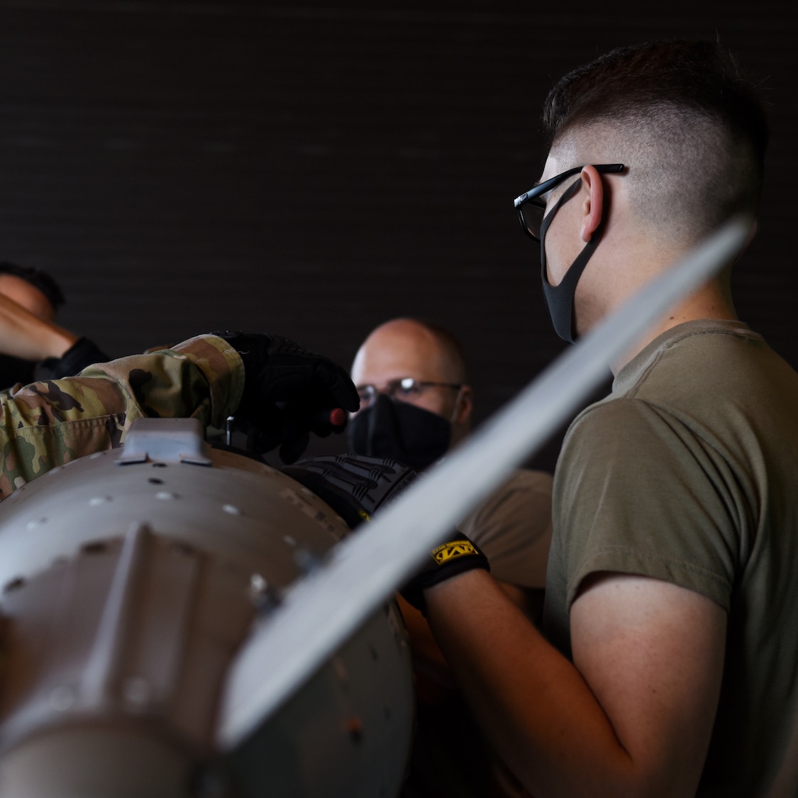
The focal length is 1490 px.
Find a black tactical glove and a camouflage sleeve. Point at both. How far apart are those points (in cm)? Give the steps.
Black tactical glove: pixel (352, 483), depth ≈ 146.0 cm
Camouflage sleeve: pixel (101, 409), depth ≈ 164.9 cm
Difference in the image plane ≈ 26.9 cm
Depth difference = 164.9 - 146.0 = 18.9 cm
Total distance = √(difference in the image plane² + depth difference²) = √(26.9² + 18.9²) = 32.9 cm
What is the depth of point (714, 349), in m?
1.588
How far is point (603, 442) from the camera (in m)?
1.524
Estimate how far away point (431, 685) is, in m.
1.569
